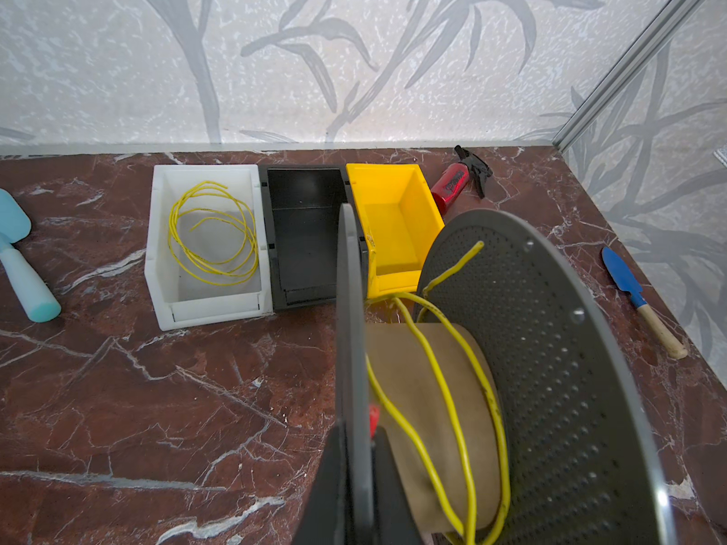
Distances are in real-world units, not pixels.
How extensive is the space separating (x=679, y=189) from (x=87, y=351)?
39.07 inches

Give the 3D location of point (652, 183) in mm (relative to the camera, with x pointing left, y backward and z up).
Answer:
(-602, -641, 174)

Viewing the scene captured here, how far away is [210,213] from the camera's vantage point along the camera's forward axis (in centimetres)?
42.2

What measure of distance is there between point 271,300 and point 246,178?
163 mm

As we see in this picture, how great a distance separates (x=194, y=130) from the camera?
0.51 meters

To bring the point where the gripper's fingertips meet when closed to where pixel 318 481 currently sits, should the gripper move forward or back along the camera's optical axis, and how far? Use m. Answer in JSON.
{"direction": "back", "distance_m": 0.022}

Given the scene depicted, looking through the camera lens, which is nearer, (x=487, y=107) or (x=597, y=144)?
(x=487, y=107)

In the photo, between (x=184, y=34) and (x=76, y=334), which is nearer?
(x=76, y=334)

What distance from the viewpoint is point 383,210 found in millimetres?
523

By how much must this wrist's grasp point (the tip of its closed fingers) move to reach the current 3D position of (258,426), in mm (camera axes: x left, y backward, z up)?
(115, -246, -110)

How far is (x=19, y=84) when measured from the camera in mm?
390

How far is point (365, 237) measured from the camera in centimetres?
39.3

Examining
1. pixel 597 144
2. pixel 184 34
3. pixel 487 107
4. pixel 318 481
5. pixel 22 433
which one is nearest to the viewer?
pixel 318 481

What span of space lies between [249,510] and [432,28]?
654 mm

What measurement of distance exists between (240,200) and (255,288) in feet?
0.39

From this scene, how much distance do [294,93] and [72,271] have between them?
393 mm

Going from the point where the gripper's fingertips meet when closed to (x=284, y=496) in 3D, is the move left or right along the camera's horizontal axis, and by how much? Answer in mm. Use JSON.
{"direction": "left", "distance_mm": 81}

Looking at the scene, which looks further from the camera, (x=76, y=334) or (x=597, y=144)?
(x=597, y=144)

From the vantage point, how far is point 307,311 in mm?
414

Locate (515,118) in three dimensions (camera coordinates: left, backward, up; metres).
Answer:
(-0.345, -0.697, 0.328)

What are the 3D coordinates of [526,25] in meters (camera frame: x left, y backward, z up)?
(-0.280, -0.526, 0.398)

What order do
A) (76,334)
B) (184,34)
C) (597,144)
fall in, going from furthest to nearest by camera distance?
(597,144) > (184,34) > (76,334)

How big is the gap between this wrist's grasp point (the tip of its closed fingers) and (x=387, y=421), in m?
0.02

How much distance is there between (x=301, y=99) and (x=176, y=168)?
0.805 ft

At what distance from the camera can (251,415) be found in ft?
1.13

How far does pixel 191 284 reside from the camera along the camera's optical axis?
39.0 centimetres

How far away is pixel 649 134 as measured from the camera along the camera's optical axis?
0.64 meters
